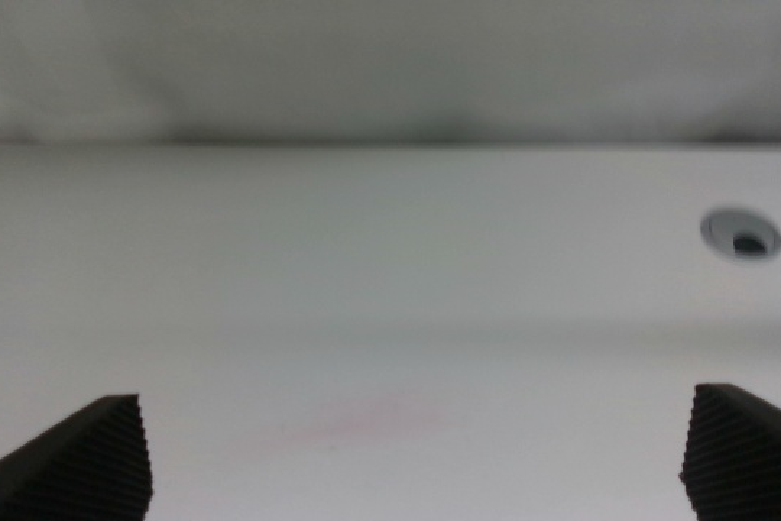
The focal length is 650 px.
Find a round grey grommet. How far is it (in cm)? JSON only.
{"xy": [739, 232], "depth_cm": 46.3}
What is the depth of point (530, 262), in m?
0.457
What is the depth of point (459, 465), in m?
0.362
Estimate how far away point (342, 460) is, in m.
0.367
